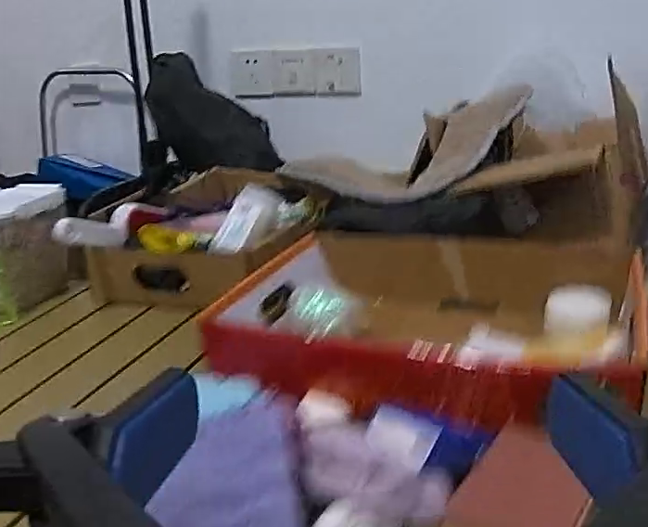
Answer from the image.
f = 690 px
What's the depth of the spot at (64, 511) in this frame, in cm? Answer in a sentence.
The spot at (64, 511) has a depth from the camera of 7.4 centimeters.

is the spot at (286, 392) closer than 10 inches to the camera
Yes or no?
no

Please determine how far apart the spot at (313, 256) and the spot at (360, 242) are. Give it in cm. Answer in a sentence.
The straight-line distance between the spot at (313, 256) and the spot at (360, 242) is 4.9 centimeters.

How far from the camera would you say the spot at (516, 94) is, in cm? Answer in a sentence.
Measured from the camera, the spot at (516, 94) is 90.7 centimeters away.

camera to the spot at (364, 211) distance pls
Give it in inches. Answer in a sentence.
Relative to the camera, the spot at (364, 211) sits at a depth of 29.9 inches.

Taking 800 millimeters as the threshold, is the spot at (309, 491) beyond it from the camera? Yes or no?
no

